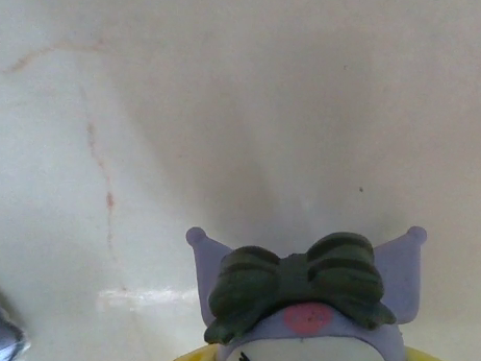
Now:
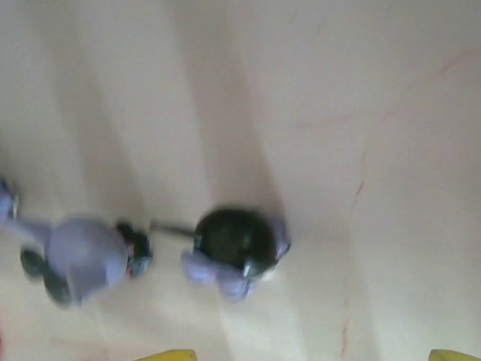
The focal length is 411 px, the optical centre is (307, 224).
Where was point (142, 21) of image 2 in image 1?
out of view
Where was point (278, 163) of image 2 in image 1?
out of view
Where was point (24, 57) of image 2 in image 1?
out of view
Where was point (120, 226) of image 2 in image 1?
out of view
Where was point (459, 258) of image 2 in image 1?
hidden
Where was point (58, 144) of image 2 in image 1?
out of view
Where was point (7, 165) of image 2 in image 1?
out of view
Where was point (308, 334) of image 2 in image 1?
out of view
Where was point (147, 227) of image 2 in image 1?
out of view
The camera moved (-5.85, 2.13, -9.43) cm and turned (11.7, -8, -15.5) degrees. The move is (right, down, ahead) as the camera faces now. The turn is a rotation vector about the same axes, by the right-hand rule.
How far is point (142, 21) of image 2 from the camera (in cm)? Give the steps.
Match in image 1: out of view, so can't triangulate
Depth by eye ≈ 21.1 cm
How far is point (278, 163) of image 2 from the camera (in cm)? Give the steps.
Match in image 1: out of view, so can't triangulate
Depth by eye ≈ 20.5 cm
